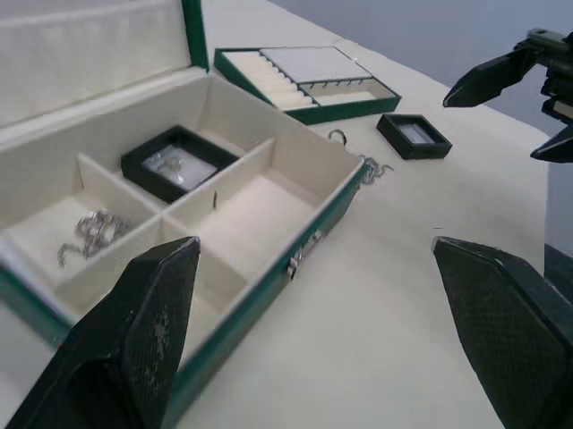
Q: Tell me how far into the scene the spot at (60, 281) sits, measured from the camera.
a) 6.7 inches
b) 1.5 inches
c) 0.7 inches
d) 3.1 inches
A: a
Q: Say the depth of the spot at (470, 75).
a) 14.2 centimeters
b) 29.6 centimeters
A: b
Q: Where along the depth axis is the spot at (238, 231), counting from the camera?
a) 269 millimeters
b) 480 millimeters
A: a
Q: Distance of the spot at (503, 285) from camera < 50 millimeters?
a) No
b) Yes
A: a
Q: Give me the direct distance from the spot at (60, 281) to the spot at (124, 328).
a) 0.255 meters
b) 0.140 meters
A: b
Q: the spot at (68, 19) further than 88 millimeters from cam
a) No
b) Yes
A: b
